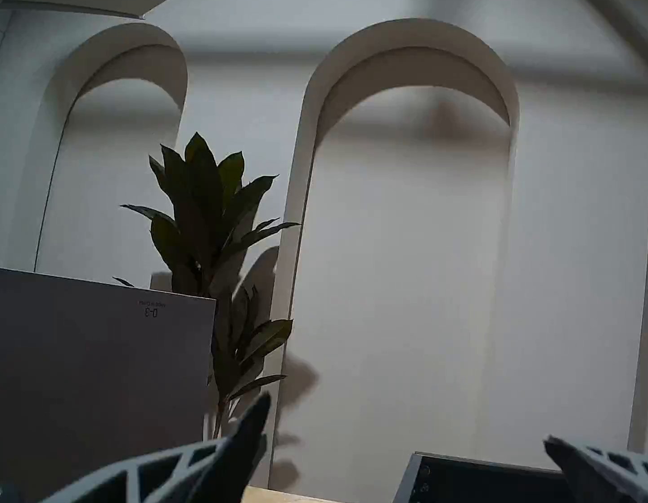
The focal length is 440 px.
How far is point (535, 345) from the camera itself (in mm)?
1338

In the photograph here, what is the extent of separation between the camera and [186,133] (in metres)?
1.817

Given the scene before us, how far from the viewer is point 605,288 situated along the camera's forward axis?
1.315 metres

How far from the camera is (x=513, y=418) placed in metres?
1.309

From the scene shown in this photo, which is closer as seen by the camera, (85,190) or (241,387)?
(241,387)

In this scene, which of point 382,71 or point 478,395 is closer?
point 478,395

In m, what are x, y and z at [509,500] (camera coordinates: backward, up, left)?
(-0.410, -0.266, -0.193)

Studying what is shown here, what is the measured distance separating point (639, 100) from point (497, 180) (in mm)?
590

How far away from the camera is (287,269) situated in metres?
1.731

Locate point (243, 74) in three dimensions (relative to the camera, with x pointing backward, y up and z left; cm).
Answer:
(-181.1, 69.0, 32.2)

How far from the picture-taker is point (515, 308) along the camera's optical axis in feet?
4.525

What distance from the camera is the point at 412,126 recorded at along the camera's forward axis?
1802 millimetres

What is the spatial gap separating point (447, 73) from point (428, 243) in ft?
2.367

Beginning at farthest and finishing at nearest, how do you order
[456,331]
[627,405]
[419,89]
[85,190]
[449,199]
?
[85,190]
[419,89]
[449,199]
[456,331]
[627,405]

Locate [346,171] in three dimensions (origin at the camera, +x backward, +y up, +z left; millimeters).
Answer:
(-1838, 328, -84)

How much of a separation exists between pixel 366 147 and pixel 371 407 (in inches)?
41.00

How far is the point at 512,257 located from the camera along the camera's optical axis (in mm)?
1416

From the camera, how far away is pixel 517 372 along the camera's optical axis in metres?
1.336

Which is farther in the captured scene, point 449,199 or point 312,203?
point 312,203

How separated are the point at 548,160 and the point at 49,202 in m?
2.204

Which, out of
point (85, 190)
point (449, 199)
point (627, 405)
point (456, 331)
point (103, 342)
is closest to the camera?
point (103, 342)

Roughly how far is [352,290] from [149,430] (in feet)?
4.792

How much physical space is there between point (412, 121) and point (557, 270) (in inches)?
33.21
